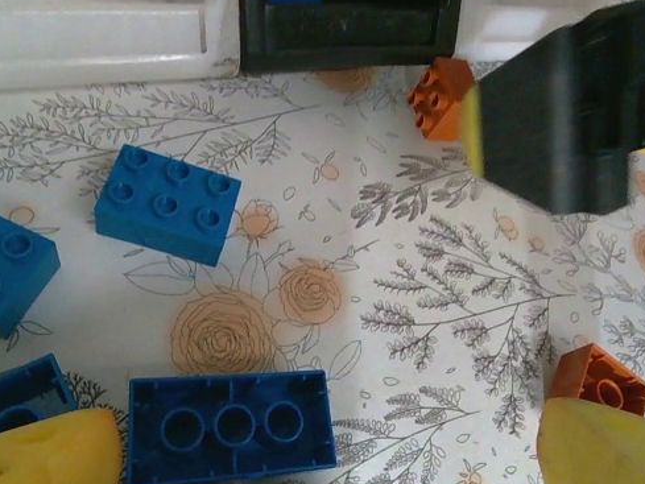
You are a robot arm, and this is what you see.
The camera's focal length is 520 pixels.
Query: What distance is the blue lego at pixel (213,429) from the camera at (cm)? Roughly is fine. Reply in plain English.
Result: The blue lego at pixel (213,429) is at a depth of 16 cm.
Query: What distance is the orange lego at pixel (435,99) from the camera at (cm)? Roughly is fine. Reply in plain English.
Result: The orange lego at pixel (435,99) is at a depth of 27 cm.
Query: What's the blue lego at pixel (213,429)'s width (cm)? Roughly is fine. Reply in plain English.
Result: In reality, the blue lego at pixel (213,429) is 3 cm wide.
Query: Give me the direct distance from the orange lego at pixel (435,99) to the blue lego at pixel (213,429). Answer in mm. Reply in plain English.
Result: Between the orange lego at pixel (435,99) and the blue lego at pixel (213,429), the distance is 194 mm.
